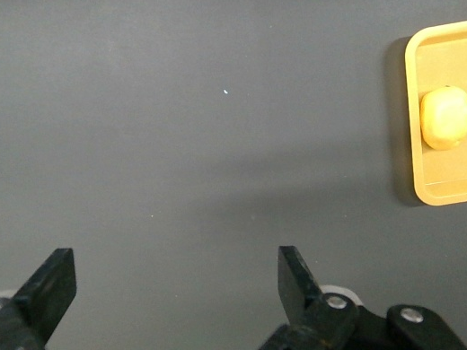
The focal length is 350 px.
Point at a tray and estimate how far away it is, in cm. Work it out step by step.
Location: (444, 54)
Edge pixels: (444, 25), (444, 204)
Apparent span = 204 - 25 = 179 px
True span ≈ 26.3 cm
Distance = focal length · true span / apparent span = 350 · 26.3 / 179 = 51.4 cm
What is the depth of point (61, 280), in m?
0.136
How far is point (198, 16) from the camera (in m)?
0.500
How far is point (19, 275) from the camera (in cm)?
56.4
